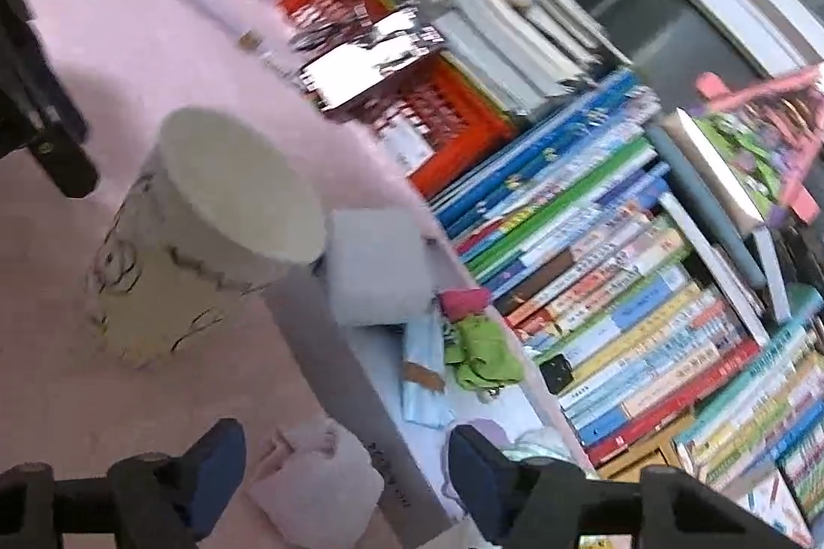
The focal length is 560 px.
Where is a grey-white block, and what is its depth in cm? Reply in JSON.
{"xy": [376, 268], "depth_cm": 31.1}
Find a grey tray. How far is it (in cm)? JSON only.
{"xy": [360, 397], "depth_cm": 27.3}
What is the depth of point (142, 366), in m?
0.21
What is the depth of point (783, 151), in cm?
50.2
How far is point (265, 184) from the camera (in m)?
0.20
